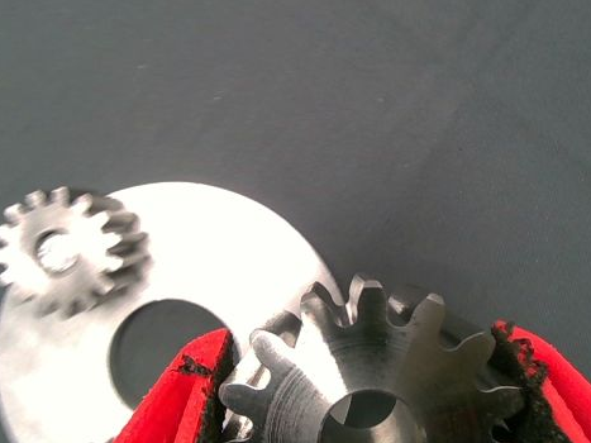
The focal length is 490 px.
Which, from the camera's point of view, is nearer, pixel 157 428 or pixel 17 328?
pixel 157 428

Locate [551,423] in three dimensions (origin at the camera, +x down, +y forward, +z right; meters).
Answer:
(0.030, 0.069, 0.038)

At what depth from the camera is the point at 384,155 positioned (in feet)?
0.62

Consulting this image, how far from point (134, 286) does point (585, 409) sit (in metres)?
0.16

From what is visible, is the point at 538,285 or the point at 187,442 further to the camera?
the point at 538,285

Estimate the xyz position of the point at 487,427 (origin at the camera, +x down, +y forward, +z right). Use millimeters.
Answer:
(32, 74, 30)

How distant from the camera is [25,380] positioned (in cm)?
18.8

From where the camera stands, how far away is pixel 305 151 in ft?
0.62

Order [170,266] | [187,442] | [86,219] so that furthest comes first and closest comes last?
[170,266] > [86,219] > [187,442]

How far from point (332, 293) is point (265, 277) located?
2.6cm

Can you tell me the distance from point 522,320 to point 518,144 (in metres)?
0.07

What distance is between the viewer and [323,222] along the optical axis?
0.615 ft

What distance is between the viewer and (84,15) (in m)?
0.19

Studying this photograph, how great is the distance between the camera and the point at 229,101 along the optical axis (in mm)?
190

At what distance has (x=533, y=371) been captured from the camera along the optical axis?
0.248 ft

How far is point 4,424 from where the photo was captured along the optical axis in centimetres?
19.4

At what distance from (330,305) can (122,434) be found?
35 mm
